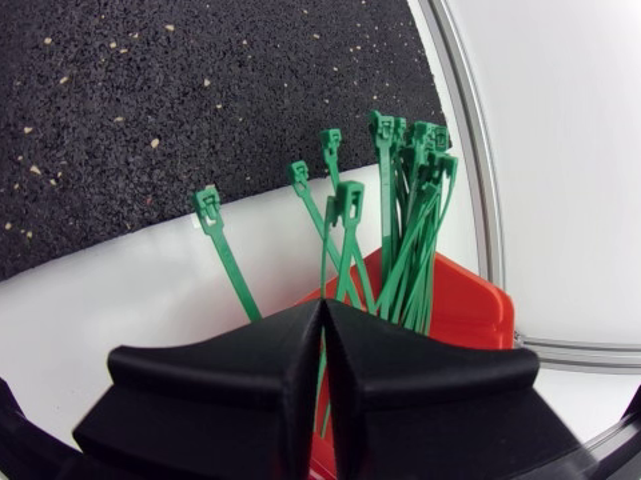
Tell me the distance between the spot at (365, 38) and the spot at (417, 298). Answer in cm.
23.3
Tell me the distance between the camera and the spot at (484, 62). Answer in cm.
36.7
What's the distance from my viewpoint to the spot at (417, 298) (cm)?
16.6
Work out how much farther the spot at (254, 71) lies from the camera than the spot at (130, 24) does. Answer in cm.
5.6
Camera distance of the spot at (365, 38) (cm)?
23.6
